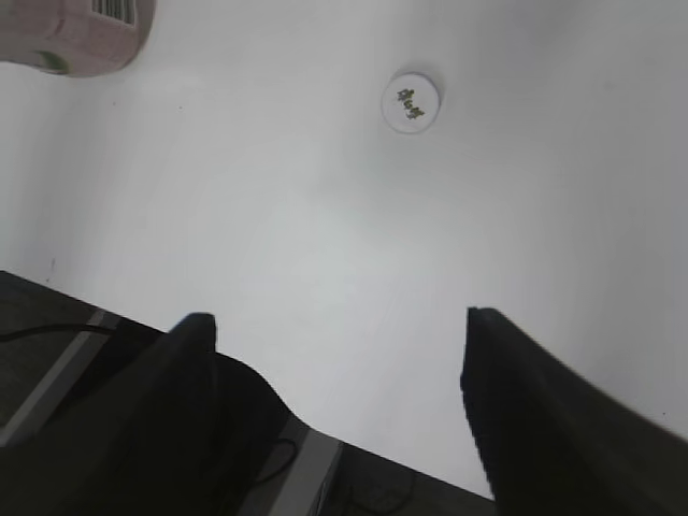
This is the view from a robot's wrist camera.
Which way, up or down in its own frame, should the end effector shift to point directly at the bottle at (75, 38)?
Up
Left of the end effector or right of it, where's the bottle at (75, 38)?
Left
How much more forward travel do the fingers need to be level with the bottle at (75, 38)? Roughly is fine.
16 cm
